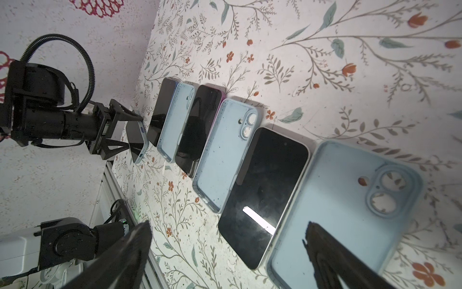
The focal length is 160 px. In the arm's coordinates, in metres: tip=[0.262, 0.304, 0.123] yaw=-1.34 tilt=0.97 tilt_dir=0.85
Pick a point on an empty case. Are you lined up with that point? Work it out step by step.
Empty case: pixel (345, 207)
Going straight down, the gripper lands at: (290, 212)
Gap right in the picture ≈ 0.047 m
Gap up in the picture ≈ 0.007 m
Picture right, in the arm's axes = (cos(yaw), sin(yaw)) = (cos(-1.34), sin(-1.34)) = (0.229, -0.973)
Picture up, in the arm's axes = (-sin(yaw), cos(yaw)) = (0.973, 0.229)
Move = gap right × picture right + gap up × picture up = 0.047 × (0.229, -0.973) + 0.007 × (0.973, 0.229) = (0.018, -0.044) m
Target = tip + move = (0.262, 0.304) + (0.018, -0.044) = (0.280, 0.260) m
Distance to move = √(0.018² + (-0.044)²) = 0.048 m
Lined up (within 0.02 m)? 0.048 ≥ 0.02, so no
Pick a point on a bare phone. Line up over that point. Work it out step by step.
Bare phone: pixel (265, 195)
Going straight down, the gripper lands at: (290, 212)
Gap right in the picture ≈ -0.026 m
Gap up in the picture ≈ 0.016 m
Picture right, in the arm's axes = (cos(yaw), sin(yaw)) = (cos(-1.34), sin(-1.34)) = (0.229, -0.973)
Picture up, in the arm's axes = (-sin(yaw), cos(yaw)) = (0.973, 0.229)
Move = gap right × picture right + gap up × picture up = -0.026 × (0.229, -0.973) + 0.016 × (0.973, 0.229) = (0.010, 0.029) m
Target = tip + move = (0.262, 0.304) + (0.010, 0.029) = (0.272, 0.333) m
Distance to move = √(0.010² + 0.029²) = 0.031 m
Lined up before the move (within 0.02 m)? 0.031 ≥ 0.02, so no
